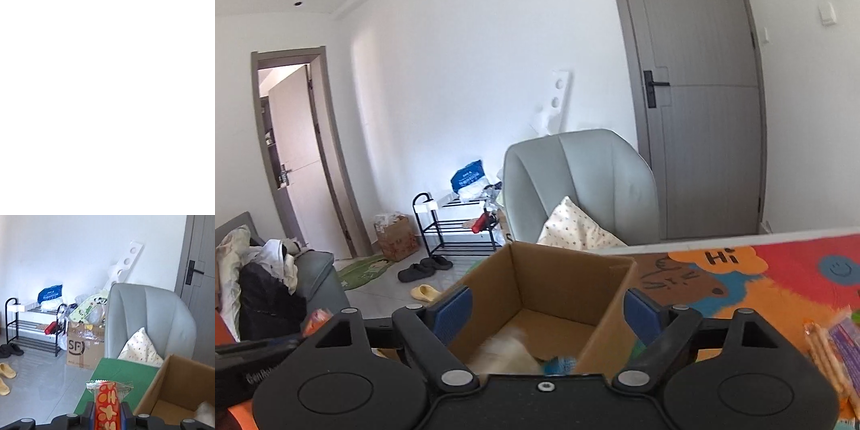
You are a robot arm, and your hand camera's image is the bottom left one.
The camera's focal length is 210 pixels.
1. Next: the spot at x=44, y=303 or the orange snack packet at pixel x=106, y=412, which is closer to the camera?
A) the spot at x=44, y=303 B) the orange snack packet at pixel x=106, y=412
B) the orange snack packet at pixel x=106, y=412
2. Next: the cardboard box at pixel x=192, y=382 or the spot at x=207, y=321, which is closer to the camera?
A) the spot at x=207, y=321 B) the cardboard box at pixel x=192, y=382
B) the cardboard box at pixel x=192, y=382
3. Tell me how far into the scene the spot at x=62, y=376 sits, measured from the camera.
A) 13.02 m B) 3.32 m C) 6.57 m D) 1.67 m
D) 1.67 m
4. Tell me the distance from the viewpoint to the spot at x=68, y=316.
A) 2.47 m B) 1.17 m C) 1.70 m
C) 1.70 m
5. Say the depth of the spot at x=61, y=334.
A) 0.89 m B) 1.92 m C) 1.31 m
B) 1.92 m
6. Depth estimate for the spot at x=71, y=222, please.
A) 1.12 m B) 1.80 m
B) 1.80 m
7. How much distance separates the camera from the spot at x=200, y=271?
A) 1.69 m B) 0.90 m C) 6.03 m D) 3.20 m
A) 1.69 m
